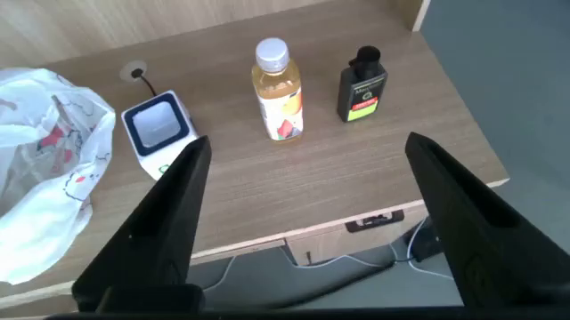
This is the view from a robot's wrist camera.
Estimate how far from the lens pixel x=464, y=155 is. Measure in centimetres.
47.8 cm
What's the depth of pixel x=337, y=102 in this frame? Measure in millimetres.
554 mm
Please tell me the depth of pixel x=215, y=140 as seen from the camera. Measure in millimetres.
529 mm
